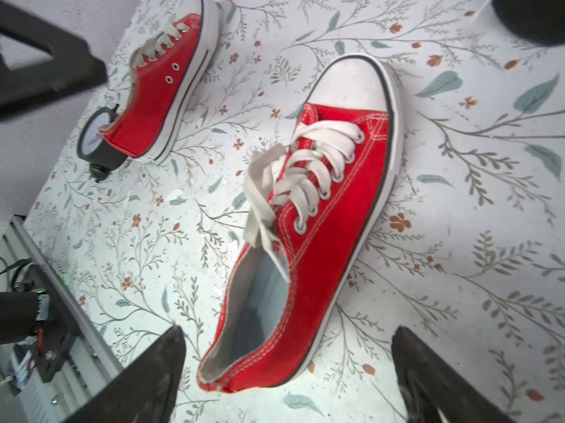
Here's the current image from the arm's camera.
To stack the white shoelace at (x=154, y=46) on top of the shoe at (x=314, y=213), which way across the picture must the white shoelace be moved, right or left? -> right
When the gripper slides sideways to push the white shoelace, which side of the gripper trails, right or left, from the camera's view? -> right
